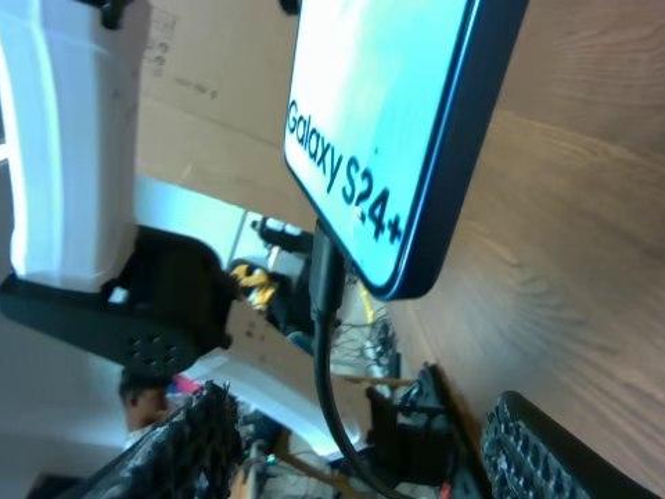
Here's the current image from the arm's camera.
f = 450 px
**Question:** Is it an upward or downward move in the gripper's image to point at the phone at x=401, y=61?
**Answer:** up

**Question:** teleop check: sideways distance from claw to the phone?
**Answer:** right: 0.2 in

